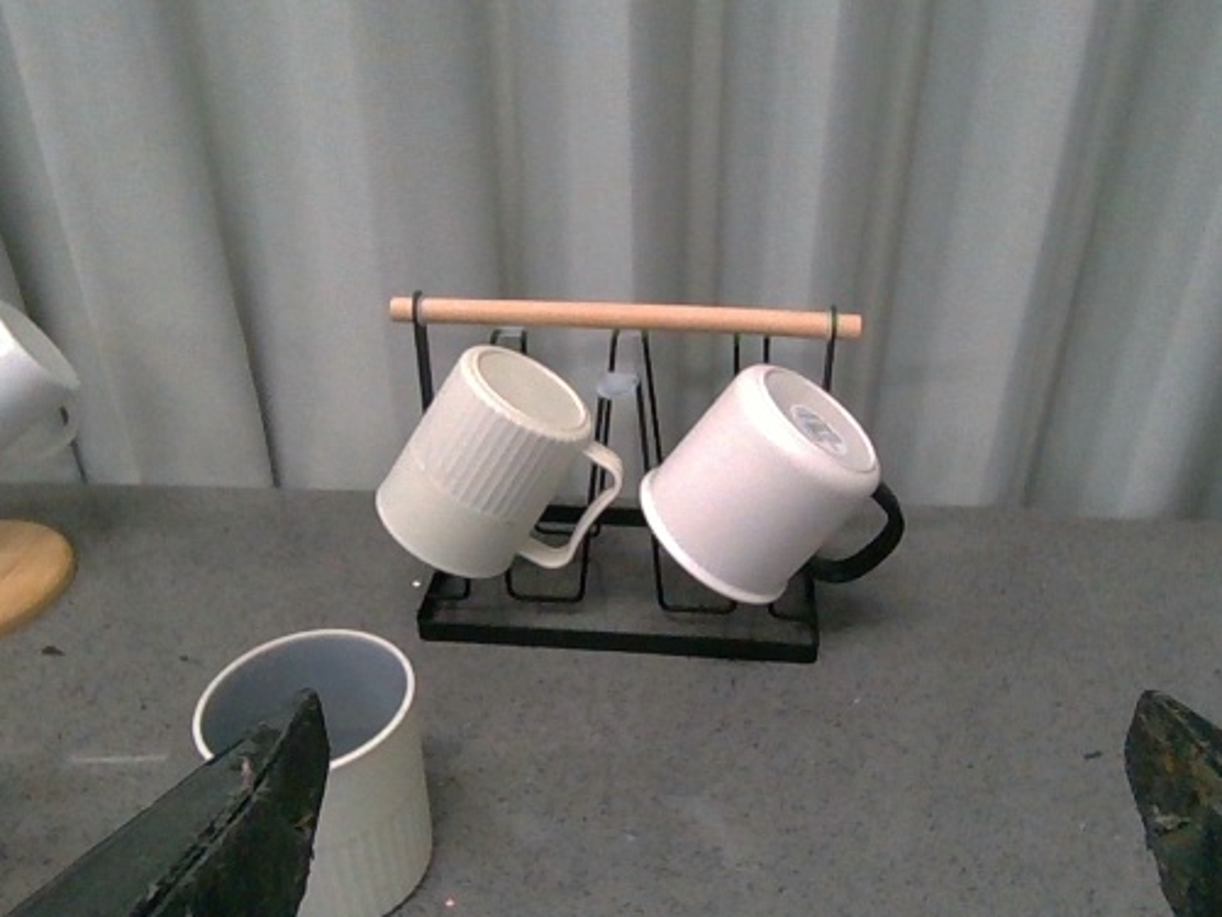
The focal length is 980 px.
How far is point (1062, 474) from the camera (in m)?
0.716
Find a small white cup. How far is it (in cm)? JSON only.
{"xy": [506, 430], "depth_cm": 46.0}
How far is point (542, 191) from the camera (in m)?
0.611
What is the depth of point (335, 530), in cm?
65.5
